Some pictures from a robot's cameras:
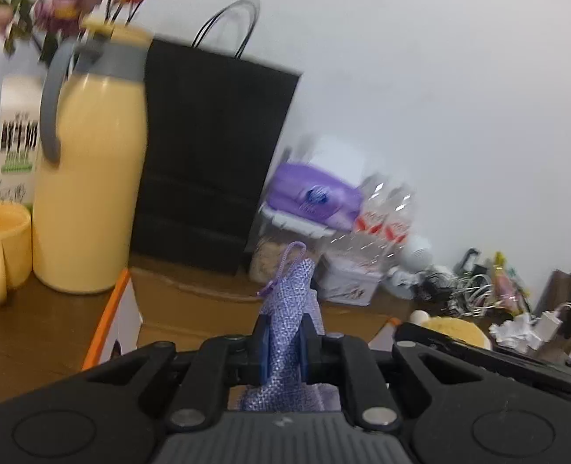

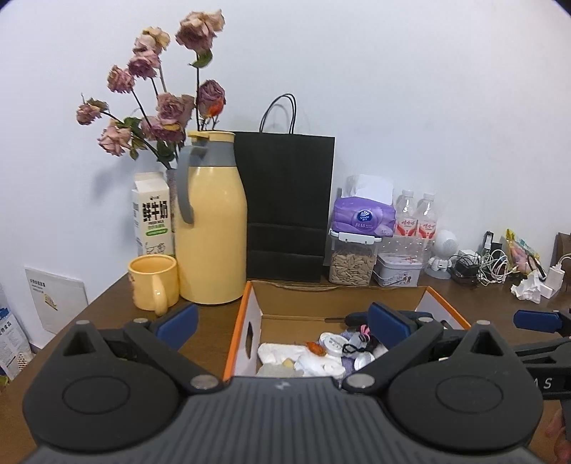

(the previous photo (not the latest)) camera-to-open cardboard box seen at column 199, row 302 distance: 342mm
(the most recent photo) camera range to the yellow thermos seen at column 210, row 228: 441mm
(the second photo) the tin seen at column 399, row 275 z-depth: 586mm
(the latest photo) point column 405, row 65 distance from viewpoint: 566mm
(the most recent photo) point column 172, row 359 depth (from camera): 68mm
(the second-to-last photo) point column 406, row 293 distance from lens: 679mm
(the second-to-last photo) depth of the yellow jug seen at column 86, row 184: 302mm
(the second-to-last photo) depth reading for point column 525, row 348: 555mm
